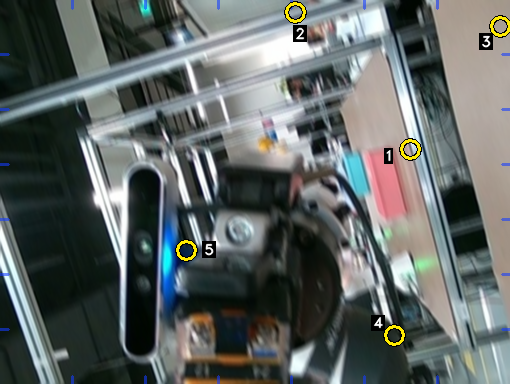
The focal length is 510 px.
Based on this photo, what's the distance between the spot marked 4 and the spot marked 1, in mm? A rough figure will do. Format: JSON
{"result_mm": 1673}
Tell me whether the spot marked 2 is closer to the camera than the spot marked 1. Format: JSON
{"result": true}
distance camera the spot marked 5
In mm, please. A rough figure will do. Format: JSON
{"result_mm": 171}
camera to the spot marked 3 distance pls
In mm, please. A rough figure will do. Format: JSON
{"result_mm": 842}
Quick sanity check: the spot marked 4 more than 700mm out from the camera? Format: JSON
{"result": false}
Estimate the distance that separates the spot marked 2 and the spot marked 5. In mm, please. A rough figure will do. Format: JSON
{"result_mm": 1143}
